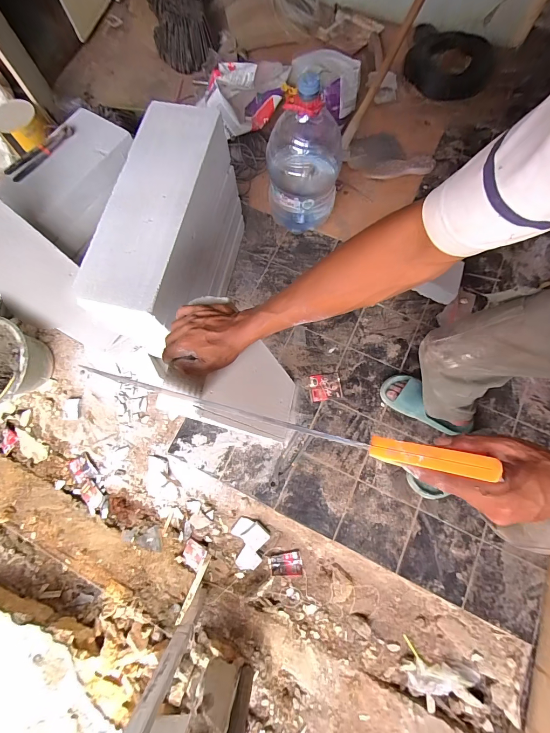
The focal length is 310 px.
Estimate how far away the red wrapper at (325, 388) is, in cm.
107.2
